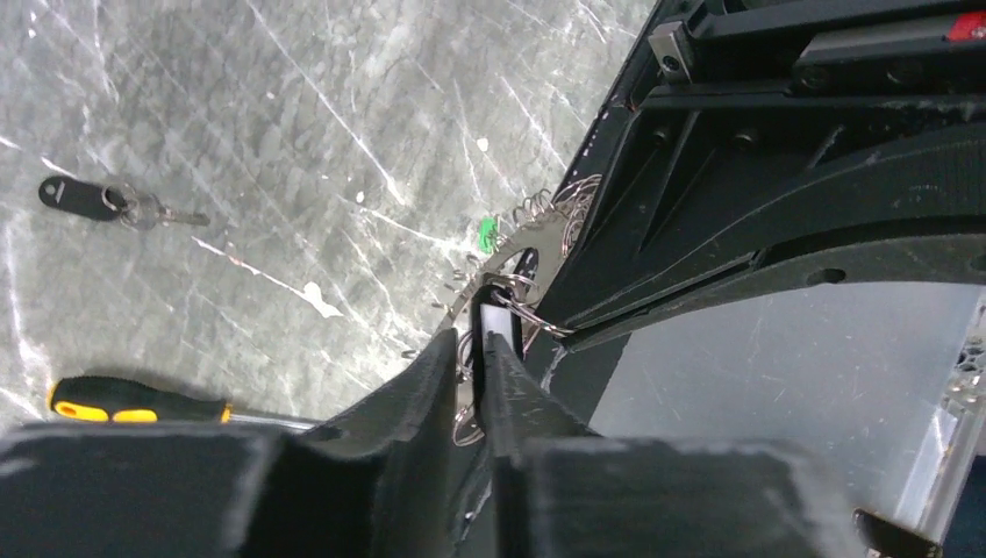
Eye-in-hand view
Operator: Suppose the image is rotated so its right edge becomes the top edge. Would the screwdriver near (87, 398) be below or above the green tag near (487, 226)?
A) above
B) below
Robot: B)
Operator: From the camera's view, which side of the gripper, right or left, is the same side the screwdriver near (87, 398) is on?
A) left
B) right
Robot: A)
